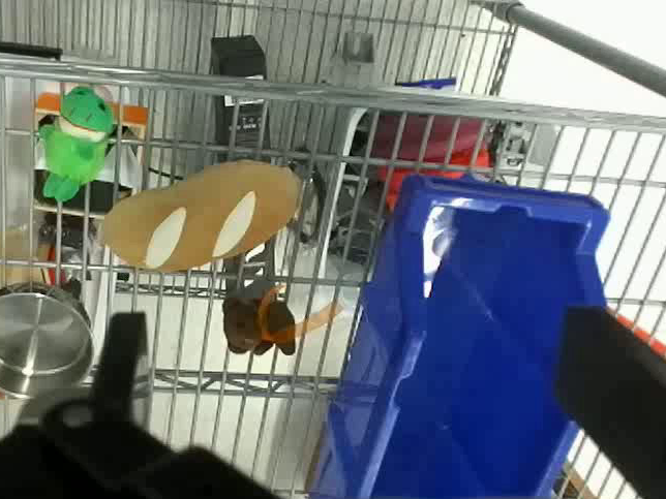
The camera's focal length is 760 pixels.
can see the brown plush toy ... yes
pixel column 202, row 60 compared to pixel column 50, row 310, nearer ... pixel column 50, row 310
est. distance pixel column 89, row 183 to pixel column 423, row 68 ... 75.5 centimeters
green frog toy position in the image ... column 78, row 141
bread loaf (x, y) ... column 202, row 217
